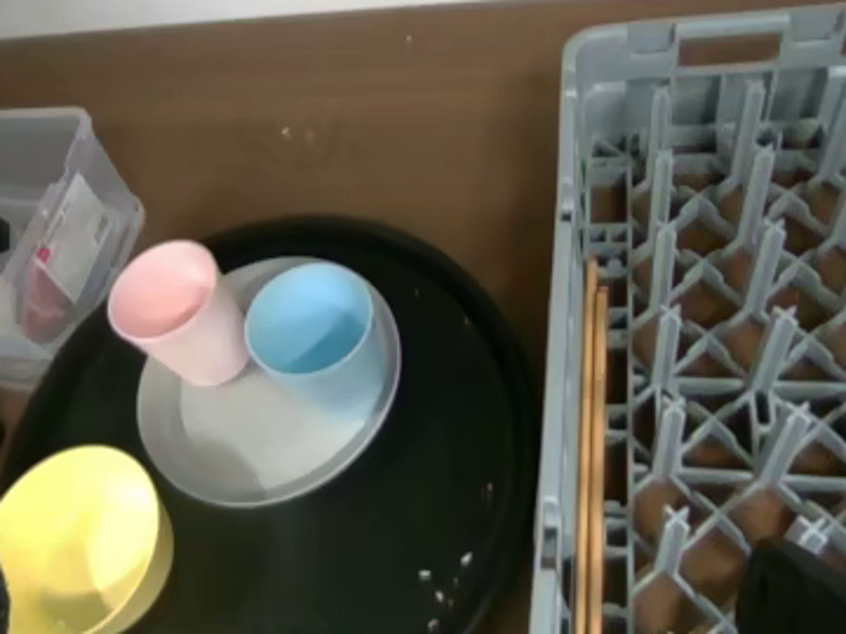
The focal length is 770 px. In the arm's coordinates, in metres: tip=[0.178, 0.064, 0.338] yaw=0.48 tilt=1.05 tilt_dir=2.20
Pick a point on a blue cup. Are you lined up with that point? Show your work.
Blue cup: at (311, 315)
Going straight down, the gripper lands: below the image
Error right in the image ≈ -0.110 m
Error up in the image ≈ 0.235 m
Image right, in the arm's axes = (cos(yaw), sin(yaw)) = (cos(0.48), sin(0.48)) = (0.887, 0.462)
Image up, in the arm's axes = (-sin(yaw), cos(yaw)) = (-0.462, 0.887)
Move = error right * image right + error up * image up = -0.110 * (0.887, 0.462) + 0.235 * (-0.462, 0.887) = (-0.206, 0.158) m
Target = tip + move = (0.178, 0.064) + (-0.206, 0.158) = (-0.028, 0.222) m
Distance to move = sqrt((-0.206)^2 + 0.158^2) = 0.260 m
Lined up (within 0.02 m)? 0.260 >= 0.02, so no
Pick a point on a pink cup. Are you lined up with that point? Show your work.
Pink cup: at (175, 315)
Going straight down, the gripper lands: below the image
Error right in the image ≈ -0.205 m
Error up in the image ≈ 0.250 m
Image right, in the arm's axes = (cos(yaw), sin(yaw)) = (cos(0.48), sin(0.48)) = (0.887, 0.462)
Image up, in the arm's axes = (-sin(yaw), cos(yaw)) = (-0.462, 0.887)
Move = error right * image right + error up * image up = -0.205 * (0.887, 0.462) + 0.250 * (-0.462, 0.887) = (-0.297, 0.127) m
Target = tip + move = (0.178, 0.064) + (-0.297, 0.127) = (-0.119, 0.191) m
Distance to move = sqrt((-0.297)^2 + 0.127^2) = 0.323 m
Lined up (within 0.02 m)? 0.323 >= 0.02, so no
